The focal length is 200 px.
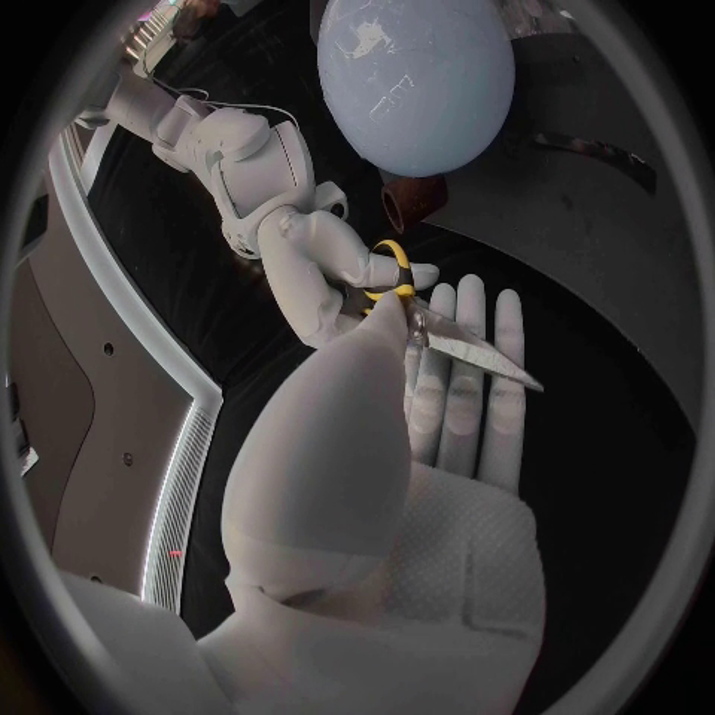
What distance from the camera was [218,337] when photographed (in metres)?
1.258

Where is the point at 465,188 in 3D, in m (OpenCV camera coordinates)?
(0.169, -0.220, 0.254)

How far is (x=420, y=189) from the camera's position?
11.10 inches

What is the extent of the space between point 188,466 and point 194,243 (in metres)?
1.137

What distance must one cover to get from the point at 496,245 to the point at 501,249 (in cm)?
1.1

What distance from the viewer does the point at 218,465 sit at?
970 mm

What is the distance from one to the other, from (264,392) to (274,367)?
0.143 m

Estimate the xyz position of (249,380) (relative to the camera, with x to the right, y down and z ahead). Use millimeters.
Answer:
(-772, 119, 1282)

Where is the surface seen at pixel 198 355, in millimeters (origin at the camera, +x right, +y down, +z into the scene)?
(-1281, -26, 1303)

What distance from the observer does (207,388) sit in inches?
52.76

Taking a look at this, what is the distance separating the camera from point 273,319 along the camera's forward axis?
125.6cm

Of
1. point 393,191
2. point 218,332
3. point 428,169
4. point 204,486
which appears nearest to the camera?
point 428,169

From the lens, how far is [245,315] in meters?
1.212

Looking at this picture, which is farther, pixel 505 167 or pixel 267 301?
pixel 267 301

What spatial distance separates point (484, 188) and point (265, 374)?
1252mm

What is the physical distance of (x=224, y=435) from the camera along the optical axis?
1111mm

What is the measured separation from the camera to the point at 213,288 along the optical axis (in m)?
1.078

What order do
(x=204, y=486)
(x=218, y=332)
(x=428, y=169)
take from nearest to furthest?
(x=428, y=169) → (x=204, y=486) → (x=218, y=332)

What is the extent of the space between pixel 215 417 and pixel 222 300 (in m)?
0.733

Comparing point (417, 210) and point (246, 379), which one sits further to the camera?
point (246, 379)

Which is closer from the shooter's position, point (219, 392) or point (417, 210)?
point (417, 210)

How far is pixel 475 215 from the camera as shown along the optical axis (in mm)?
265

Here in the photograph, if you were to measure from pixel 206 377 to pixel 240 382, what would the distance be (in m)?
0.343
